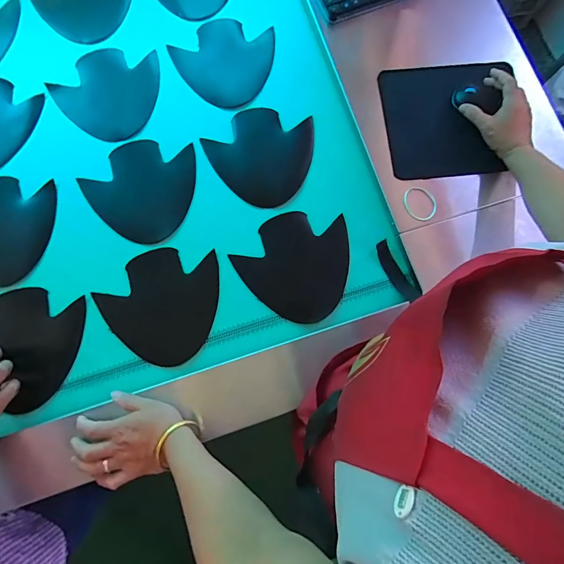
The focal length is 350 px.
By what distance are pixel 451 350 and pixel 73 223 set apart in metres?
0.608

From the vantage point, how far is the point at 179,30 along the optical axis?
0.640 metres

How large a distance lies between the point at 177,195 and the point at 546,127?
26.75 inches

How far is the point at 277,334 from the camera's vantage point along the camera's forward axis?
1.876ft

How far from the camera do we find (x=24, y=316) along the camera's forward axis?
0.570 meters

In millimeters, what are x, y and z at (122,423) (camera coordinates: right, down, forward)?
(-215, 187, 494)

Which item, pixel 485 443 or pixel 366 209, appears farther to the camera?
pixel 366 209

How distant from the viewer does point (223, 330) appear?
0.573m

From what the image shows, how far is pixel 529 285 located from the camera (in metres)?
0.246

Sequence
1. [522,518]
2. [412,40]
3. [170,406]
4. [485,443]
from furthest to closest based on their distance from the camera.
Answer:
[412,40]
[170,406]
[485,443]
[522,518]

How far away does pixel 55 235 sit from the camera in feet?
1.955

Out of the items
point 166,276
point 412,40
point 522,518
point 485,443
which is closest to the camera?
point 522,518

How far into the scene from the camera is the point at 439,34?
692mm

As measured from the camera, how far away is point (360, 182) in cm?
59.1

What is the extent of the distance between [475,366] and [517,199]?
19.19 inches

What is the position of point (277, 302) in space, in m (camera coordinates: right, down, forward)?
(-0.008, 0.030, 0.581)

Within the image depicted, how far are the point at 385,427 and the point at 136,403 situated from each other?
40.1cm

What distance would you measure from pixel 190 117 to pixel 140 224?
22.0 centimetres

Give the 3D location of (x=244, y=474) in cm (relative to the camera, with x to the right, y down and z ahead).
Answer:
(-4.9, 24.8, 48.7)

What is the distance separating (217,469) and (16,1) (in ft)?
3.009

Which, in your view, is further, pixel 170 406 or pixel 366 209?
pixel 366 209

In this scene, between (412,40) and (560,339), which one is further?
(412,40)

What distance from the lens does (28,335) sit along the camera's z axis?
564 mm
